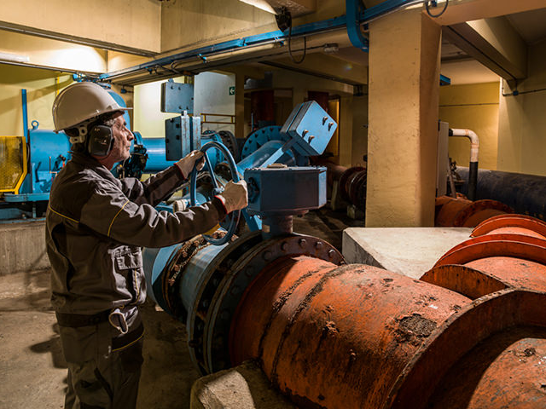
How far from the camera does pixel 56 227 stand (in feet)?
4.61

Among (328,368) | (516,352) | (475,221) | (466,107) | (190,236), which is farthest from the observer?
(466,107)

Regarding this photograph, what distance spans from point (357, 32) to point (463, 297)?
11.0ft

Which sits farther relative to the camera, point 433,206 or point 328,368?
point 433,206

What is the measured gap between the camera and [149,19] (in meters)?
6.19

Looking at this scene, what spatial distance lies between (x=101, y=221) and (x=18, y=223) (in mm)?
4283

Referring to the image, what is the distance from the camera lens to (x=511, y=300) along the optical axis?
77cm

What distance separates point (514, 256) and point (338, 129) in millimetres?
10605

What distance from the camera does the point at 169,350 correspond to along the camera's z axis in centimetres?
269

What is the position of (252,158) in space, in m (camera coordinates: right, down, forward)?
(-0.22, -0.50, 4.14)

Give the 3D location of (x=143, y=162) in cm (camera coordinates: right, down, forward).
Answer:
(-158, -52, 471)

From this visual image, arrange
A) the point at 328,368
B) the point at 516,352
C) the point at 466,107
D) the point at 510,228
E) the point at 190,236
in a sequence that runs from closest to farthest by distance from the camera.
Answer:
the point at 516,352, the point at 328,368, the point at 190,236, the point at 510,228, the point at 466,107

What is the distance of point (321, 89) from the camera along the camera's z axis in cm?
962

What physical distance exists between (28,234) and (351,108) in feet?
28.2

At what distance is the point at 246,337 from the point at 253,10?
190 inches

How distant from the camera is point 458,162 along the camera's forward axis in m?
10.8

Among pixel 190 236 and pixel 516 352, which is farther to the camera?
pixel 190 236

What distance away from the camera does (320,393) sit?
39.1 inches

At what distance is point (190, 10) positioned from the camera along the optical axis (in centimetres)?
590

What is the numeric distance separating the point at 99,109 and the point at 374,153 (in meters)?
2.64

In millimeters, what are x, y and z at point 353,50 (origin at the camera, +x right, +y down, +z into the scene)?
(1466, -2795, 6914)

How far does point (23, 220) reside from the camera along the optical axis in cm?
482

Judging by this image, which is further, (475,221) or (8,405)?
(475,221)
